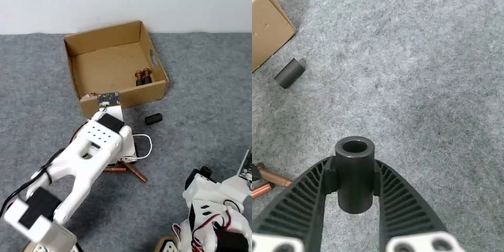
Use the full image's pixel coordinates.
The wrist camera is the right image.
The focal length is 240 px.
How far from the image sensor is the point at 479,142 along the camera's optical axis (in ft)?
0.719

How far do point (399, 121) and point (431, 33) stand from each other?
104 millimetres

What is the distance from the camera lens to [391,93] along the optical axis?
0.824 ft

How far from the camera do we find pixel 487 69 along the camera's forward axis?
9.29 inches

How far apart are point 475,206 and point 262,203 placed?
0.212 metres

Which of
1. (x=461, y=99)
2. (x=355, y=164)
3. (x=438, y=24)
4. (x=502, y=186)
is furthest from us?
(x=438, y=24)

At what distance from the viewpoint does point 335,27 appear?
293 mm

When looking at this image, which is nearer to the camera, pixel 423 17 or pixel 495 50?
pixel 495 50

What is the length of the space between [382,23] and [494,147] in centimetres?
18.0

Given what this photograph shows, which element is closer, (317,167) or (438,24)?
(317,167)

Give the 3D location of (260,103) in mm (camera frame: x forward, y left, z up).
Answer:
(287, 145, 28)

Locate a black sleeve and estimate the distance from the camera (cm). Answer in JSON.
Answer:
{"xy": [353, 179], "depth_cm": 11.4}

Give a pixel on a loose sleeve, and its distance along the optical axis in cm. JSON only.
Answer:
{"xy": [289, 72], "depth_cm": 27.1}

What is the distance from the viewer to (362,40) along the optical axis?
0.278m

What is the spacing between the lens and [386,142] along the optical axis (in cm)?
23.8

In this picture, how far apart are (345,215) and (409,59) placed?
17.4 cm

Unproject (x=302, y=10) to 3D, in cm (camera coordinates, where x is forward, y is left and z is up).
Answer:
(31.5, 10.2, 15.5)

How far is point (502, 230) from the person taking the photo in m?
0.197

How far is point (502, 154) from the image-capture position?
212 millimetres
